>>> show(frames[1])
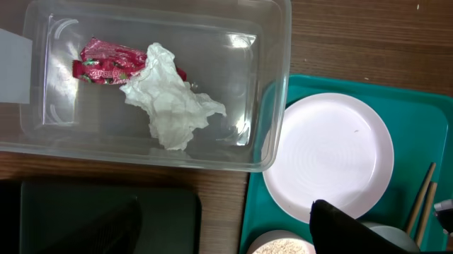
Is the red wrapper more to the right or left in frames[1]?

left

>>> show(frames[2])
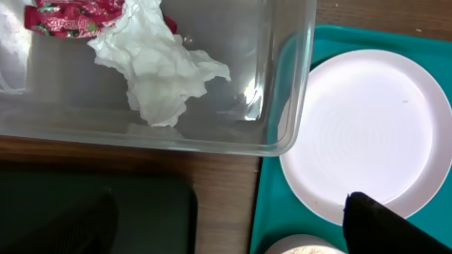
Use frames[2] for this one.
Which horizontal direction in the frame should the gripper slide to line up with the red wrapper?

left

